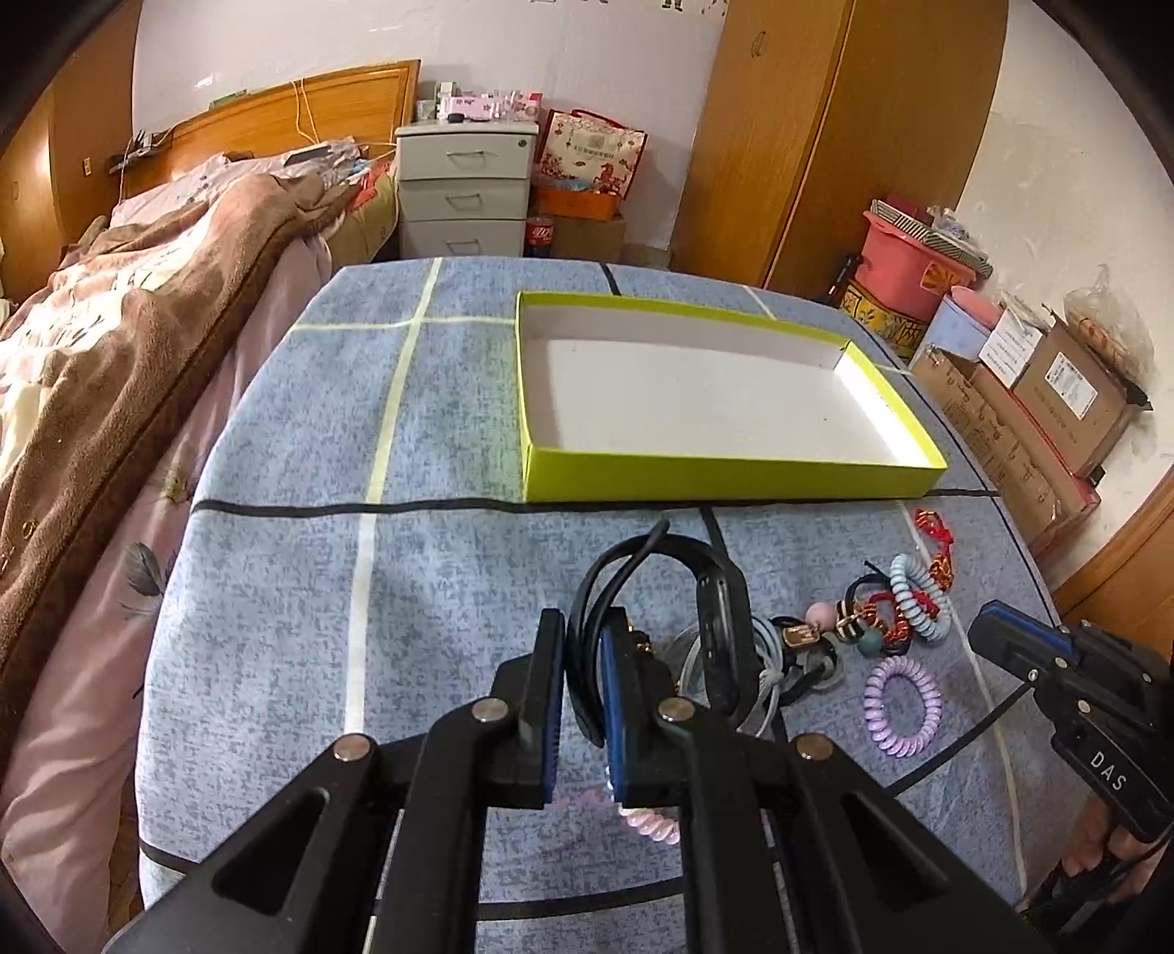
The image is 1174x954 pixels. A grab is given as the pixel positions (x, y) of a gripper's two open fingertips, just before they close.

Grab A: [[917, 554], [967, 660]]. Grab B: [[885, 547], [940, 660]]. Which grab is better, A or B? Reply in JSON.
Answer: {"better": "B", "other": "slips"}

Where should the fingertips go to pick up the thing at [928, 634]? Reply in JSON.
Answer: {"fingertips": [[887, 545], [937, 663]]}

